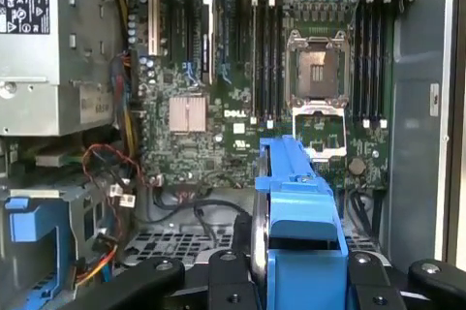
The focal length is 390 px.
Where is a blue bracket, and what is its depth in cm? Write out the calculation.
Position in the image: (306, 275)
Endpoints: (269, 236), (342, 231)
Size in pixels = sqrt((342 - 269)^2 + (236 - 231)^2) = 73 px
True size ≈ 2.0 cm
Distance = focal length * true size / size in pixels = 390 * 2.0 / 73 = 10.7 cm
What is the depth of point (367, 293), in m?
0.097
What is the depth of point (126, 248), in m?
0.452
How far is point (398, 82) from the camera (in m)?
0.460
